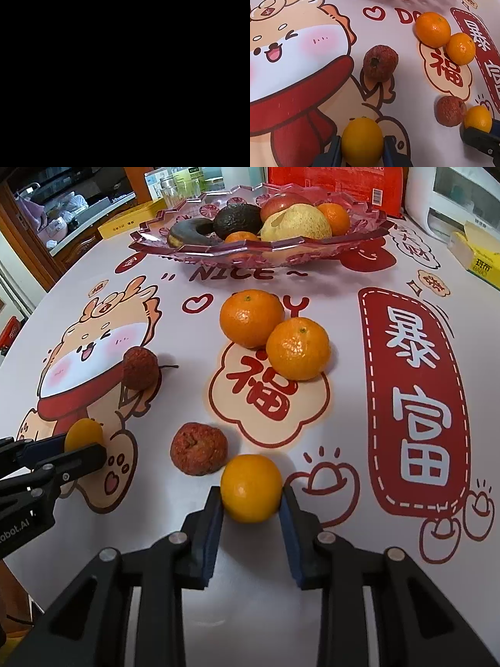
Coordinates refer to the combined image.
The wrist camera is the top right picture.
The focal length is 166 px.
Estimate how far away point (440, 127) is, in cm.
14.9
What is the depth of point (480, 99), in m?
0.17
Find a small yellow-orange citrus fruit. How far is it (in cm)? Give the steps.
Position in the image: (362, 142)
Endpoints: (341, 142), (383, 142)
Size in pixels = 383 - 341 = 42 px
True size ≈ 2.8 cm
Distance from the camera = focal length × true size / size in pixels = 166 × 2.8 / 42 = 11.1 cm
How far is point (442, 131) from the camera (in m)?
0.15
